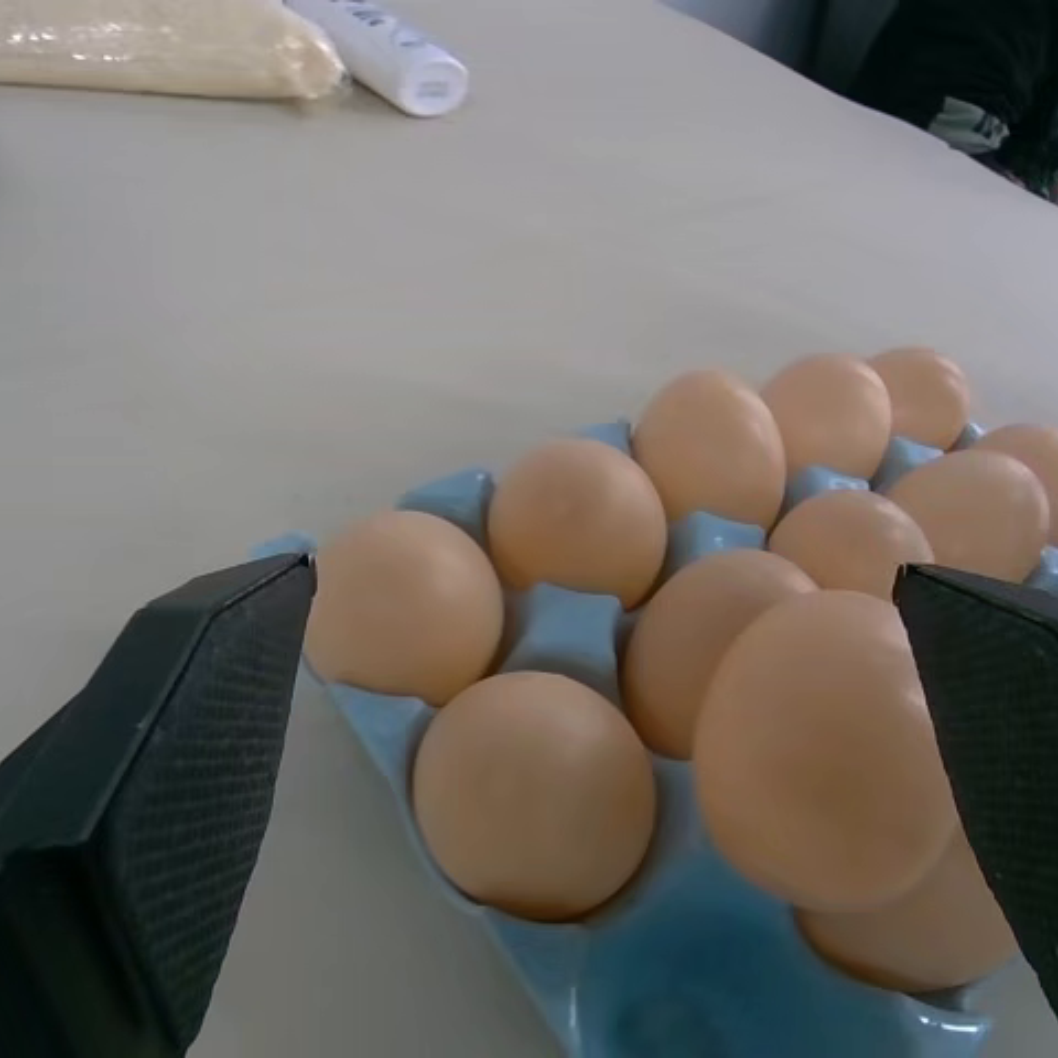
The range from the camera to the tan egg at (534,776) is 14 centimeters.
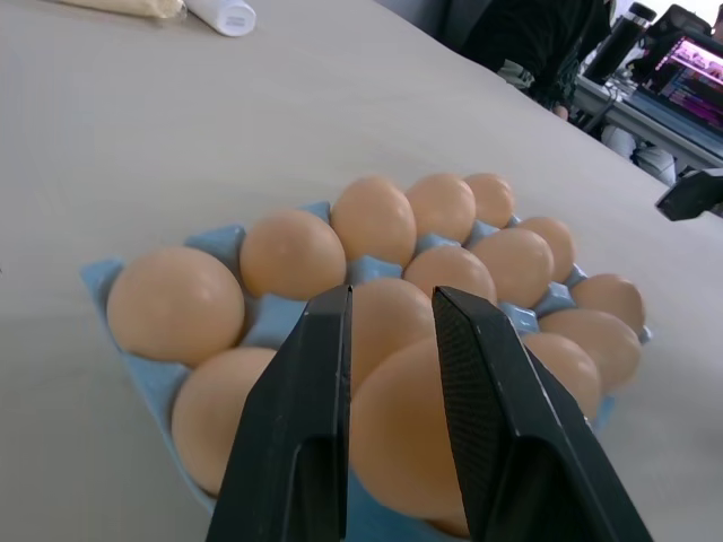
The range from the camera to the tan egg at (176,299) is 13 centimeters.
